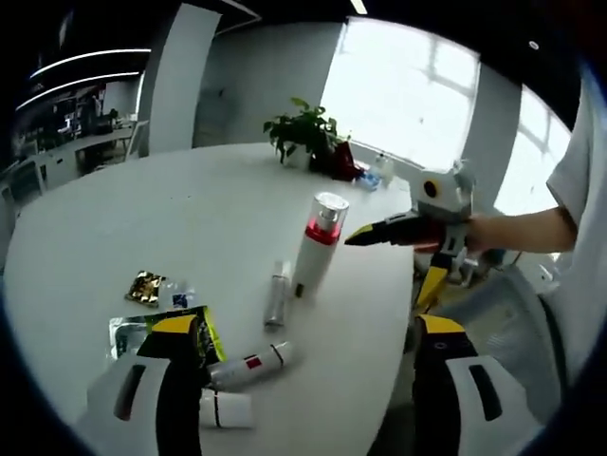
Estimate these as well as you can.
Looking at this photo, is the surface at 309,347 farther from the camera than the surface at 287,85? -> no
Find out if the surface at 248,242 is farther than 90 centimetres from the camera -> no
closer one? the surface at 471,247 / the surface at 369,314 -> the surface at 471,247
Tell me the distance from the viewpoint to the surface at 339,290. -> 33.9 centimetres
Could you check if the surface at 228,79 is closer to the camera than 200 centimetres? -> no
